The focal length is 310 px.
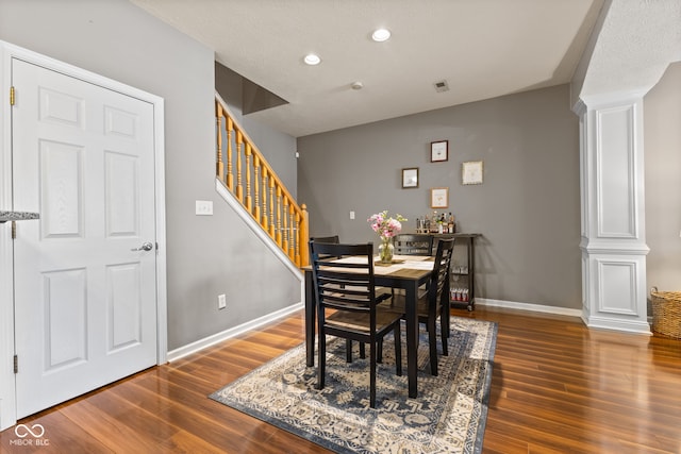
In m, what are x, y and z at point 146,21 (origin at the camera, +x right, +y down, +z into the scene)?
(-1.48, -1.57, 2.39)

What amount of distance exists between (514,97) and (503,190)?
1.16 m

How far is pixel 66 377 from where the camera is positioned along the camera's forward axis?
1.95m

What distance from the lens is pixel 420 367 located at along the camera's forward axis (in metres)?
2.34

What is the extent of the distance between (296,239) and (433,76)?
8.59 feet

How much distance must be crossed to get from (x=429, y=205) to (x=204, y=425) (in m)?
3.70

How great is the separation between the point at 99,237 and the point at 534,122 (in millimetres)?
4541

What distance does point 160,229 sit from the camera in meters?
2.46

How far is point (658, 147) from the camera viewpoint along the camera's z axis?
3191 millimetres

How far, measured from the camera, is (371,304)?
1.83 metres

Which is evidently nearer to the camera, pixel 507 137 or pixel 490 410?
pixel 490 410

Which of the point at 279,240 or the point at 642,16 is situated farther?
the point at 279,240

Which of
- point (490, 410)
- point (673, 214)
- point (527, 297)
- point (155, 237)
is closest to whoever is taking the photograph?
point (490, 410)

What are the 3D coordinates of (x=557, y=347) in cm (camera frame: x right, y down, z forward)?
(188, 104, 272)

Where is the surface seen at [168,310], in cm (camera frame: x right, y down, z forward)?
(-139, 68, 254)

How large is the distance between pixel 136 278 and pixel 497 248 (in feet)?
12.9

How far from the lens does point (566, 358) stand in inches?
97.7

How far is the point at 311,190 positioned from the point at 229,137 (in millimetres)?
2471

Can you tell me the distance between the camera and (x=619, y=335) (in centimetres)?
299

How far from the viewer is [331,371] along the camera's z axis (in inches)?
90.4

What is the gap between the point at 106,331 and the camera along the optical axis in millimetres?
2145

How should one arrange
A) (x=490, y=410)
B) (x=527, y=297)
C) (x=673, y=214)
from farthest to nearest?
1. (x=527, y=297)
2. (x=673, y=214)
3. (x=490, y=410)

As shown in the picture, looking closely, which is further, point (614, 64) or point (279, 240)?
point (279, 240)
